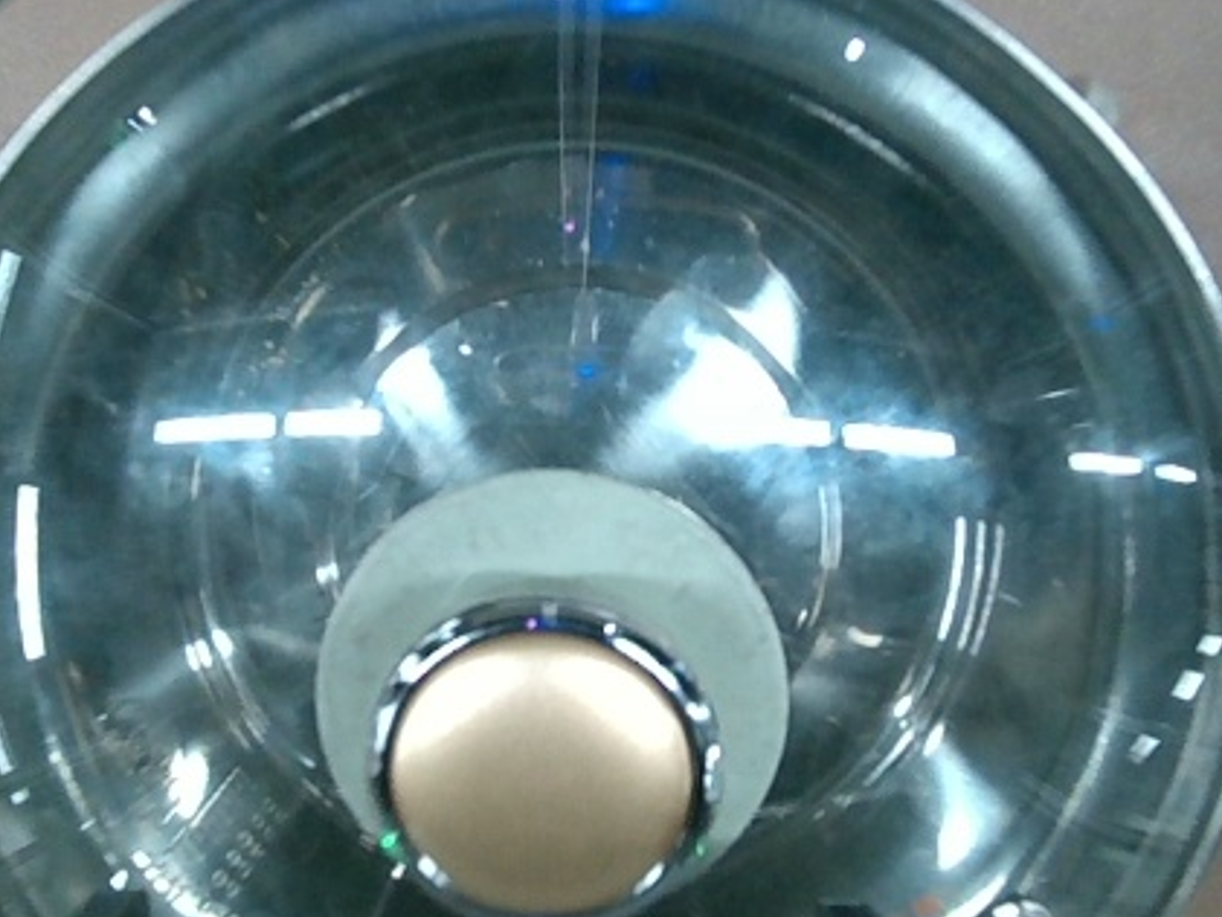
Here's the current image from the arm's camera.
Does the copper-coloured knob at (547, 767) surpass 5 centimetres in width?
no
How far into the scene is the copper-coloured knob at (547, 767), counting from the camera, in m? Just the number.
0.136
